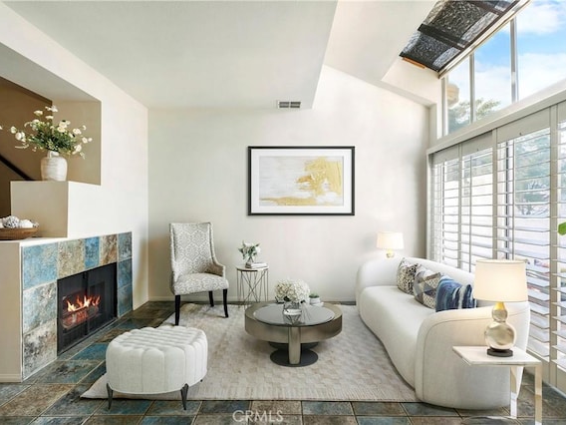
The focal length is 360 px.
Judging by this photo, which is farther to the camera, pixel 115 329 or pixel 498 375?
pixel 115 329

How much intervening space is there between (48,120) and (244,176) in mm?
2472

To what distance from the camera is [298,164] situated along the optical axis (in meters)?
5.28

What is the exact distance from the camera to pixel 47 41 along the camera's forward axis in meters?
3.22

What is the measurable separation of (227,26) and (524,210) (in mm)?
2957

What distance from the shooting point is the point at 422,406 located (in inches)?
95.9

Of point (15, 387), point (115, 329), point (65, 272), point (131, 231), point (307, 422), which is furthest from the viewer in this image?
point (131, 231)

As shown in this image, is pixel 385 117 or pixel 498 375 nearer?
pixel 498 375

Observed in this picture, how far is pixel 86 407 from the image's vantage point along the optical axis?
2451 mm

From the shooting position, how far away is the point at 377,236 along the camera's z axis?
5157mm

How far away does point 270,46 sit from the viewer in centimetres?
335

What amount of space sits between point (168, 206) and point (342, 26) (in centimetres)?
336

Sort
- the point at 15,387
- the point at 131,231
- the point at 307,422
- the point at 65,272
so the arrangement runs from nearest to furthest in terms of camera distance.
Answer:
the point at 307,422, the point at 15,387, the point at 65,272, the point at 131,231

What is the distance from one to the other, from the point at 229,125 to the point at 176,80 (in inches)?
48.9

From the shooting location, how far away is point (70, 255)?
344cm

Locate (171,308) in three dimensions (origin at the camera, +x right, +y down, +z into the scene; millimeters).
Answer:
(-1511, 1308, 4892)

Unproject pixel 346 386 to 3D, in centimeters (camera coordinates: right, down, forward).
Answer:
(48, 131, 270)

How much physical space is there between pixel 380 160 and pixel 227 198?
2330 millimetres

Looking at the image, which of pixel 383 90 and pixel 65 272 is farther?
pixel 383 90

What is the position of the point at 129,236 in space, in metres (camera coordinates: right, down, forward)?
(-2.01, 0.32, 4.71)

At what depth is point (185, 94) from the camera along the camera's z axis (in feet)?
15.3

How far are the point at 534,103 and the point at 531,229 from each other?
1038 mm

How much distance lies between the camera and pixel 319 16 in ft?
9.50
